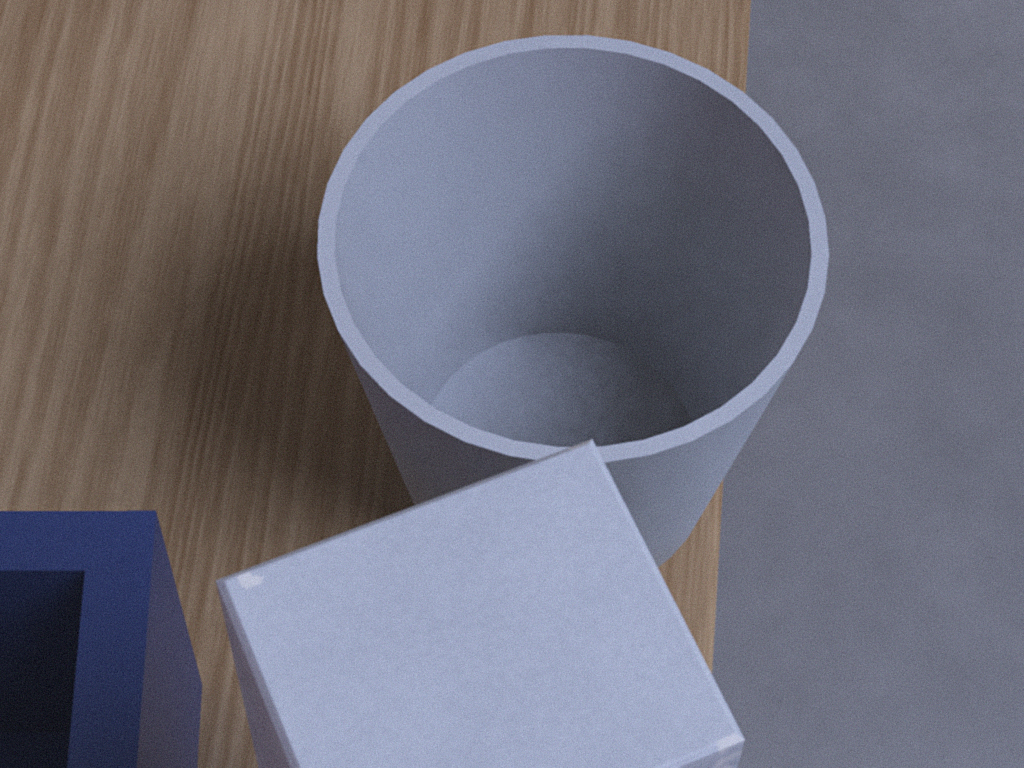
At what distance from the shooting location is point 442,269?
1.505 feet

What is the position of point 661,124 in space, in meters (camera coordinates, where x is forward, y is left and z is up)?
(0.436, -0.028, 0.049)

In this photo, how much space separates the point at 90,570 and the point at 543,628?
15.5cm

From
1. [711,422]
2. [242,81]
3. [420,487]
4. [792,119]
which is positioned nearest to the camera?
[711,422]

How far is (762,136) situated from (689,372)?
70mm

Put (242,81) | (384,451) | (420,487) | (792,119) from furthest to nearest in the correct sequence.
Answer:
(792,119) → (242,81) → (384,451) → (420,487)

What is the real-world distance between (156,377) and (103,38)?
0.298 feet

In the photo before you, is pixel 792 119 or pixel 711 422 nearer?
pixel 711 422

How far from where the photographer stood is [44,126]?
518 millimetres

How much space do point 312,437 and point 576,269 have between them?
2.54 inches

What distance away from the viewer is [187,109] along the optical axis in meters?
0.521

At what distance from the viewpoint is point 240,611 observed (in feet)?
0.804

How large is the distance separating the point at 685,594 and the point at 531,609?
22.1cm

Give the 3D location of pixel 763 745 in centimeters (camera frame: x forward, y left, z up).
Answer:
(127.6, -13.8, -19.8)

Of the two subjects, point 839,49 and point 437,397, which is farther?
point 839,49

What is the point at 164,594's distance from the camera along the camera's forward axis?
398 mm

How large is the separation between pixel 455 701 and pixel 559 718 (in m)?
0.011

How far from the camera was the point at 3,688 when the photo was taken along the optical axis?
0.425 m

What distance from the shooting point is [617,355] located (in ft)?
1.594

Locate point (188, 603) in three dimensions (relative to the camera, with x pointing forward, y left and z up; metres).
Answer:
(0.461, 0.064, -0.043)

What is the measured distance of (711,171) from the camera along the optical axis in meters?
0.436

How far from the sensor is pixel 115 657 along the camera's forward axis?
0.374 m
